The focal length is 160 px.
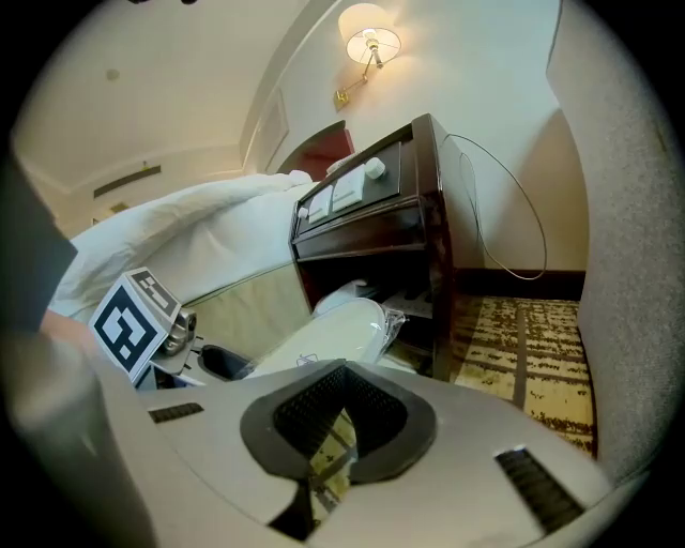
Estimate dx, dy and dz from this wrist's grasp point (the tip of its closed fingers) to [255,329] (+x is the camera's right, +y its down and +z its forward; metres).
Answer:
(-0.300, 0.129, 0.409)

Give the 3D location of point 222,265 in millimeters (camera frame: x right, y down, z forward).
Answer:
(-383, -38, 444)

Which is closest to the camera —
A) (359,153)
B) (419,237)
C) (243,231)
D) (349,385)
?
(349,385)

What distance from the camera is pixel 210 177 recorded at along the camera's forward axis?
2.181 meters

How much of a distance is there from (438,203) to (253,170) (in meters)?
2.887

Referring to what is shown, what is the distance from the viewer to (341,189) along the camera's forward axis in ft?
1.048

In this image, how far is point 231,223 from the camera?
1.496 feet

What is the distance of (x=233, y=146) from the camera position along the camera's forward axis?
2332mm

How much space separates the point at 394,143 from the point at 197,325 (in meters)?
0.694

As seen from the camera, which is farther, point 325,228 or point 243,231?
point 243,231

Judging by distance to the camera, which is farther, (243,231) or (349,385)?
(243,231)

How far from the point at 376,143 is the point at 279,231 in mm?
437

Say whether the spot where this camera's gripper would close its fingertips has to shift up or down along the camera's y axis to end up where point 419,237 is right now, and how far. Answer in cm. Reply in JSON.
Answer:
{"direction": "up", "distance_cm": 11.0}

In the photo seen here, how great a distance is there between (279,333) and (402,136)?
0.680m

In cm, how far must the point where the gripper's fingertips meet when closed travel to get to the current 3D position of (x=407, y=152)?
30.3

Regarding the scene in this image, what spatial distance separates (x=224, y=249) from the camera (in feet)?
1.464

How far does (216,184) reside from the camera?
413 mm

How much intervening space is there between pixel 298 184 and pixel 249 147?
2.319 m

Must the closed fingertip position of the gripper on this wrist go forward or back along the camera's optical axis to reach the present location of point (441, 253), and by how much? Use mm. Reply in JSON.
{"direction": "forward", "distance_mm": 83}

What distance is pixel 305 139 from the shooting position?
100.6cm

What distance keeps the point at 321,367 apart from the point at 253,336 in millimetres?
539

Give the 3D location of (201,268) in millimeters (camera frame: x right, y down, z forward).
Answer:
(-431, -30, 402)

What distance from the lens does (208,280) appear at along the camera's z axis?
41.6cm

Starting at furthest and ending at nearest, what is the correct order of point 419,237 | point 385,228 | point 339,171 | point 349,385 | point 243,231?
1. point 243,231
2. point 339,171
3. point 385,228
4. point 419,237
5. point 349,385

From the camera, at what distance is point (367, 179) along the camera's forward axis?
281mm

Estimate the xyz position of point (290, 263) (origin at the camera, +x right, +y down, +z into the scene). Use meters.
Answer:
(-0.198, -0.053, 0.598)

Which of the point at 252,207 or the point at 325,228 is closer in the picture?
the point at 325,228
